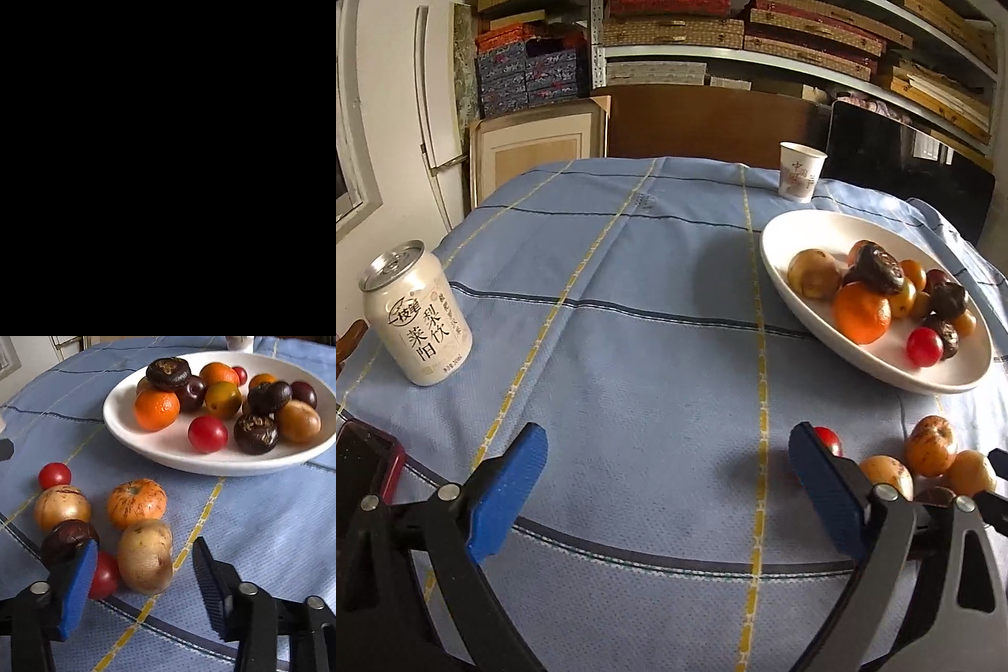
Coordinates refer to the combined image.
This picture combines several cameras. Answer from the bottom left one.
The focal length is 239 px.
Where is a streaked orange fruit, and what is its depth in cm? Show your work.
Location: (137, 503)
Endpoints: (107, 511), (165, 493)
Size in the image = √((165 − 107)² + (511 − 493)²) = 61 px
True size ≈ 4.1 cm
Depth = focal length × true size ÷ size in the image = 239 × 4.1 ÷ 61 = 16.1 cm
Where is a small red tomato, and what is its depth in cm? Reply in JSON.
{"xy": [55, 476], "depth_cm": 19.9}
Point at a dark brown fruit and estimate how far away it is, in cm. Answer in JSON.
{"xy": [68, 540], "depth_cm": 13.3}
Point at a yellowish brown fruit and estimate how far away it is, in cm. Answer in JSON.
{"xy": [146, 557], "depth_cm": 11.7}
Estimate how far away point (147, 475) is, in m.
0.21
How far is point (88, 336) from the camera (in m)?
1.37
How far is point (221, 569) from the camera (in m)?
0.09
